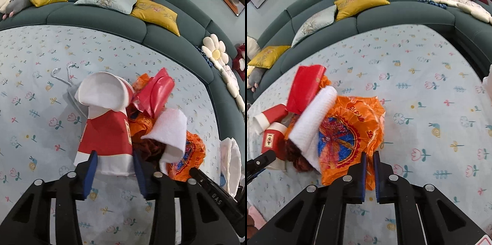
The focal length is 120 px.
Between the surface at x=83, y=211 and the green sofa located at x=114, y=24, the lens is nearest to the surface at x=83, y=211.
Of the surface at x=195, y=159 and the surface at x=94, y=31, the more distant from the viewpoint is the surface at x=94, y=31.
The green sofa located at x=114, y=24 and the surface at x=95, y=181 are 782 mm apart.
The distance from the camera to the surface at x=95, y=181 comes out to 147 mm.
The surface at x=201, y=159 sits 175 mm from the camera.
